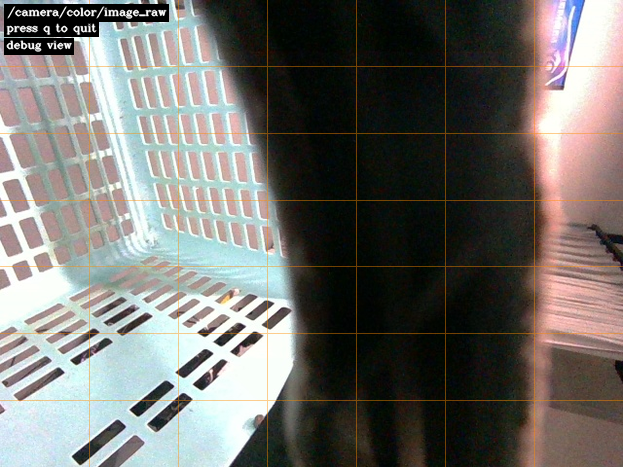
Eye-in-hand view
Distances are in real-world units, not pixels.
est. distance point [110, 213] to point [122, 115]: 9 cm.
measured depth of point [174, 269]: 31 cm.
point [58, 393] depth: 22 cm.
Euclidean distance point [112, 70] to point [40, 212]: 12 cm.
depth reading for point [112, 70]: 27 cm.
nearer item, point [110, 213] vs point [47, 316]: Point [47, 316].
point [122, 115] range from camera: 30 cm.
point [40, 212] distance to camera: 30 cm.
